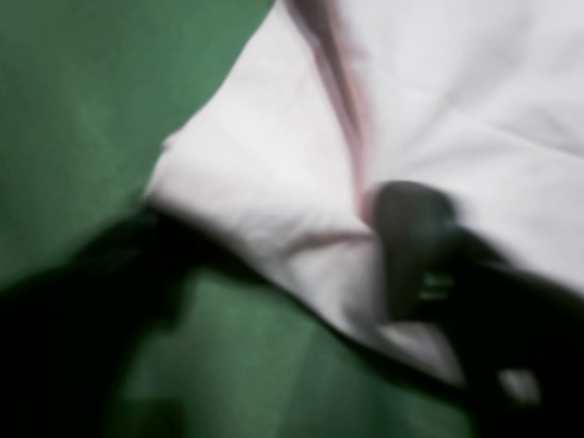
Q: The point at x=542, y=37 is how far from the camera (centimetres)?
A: 13 centimetres
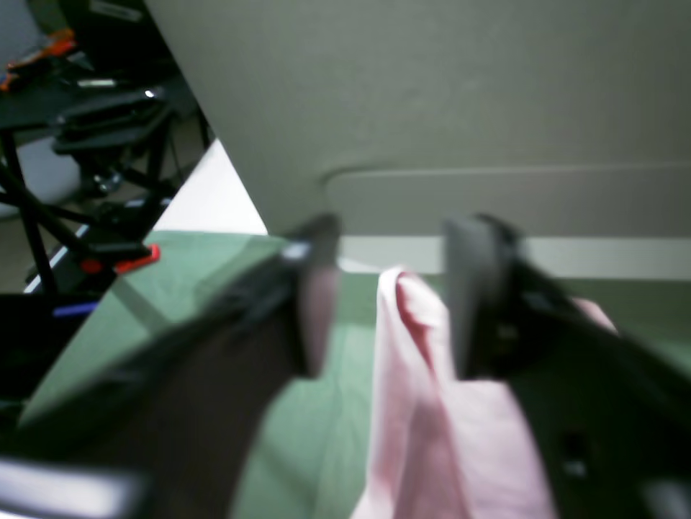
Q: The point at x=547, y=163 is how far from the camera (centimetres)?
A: 36 centimetres
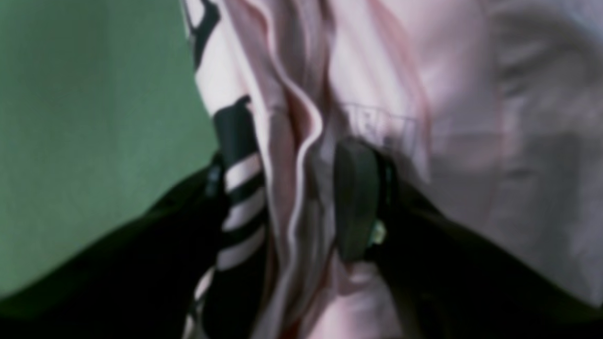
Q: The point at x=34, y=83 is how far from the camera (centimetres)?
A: 14 centimetres
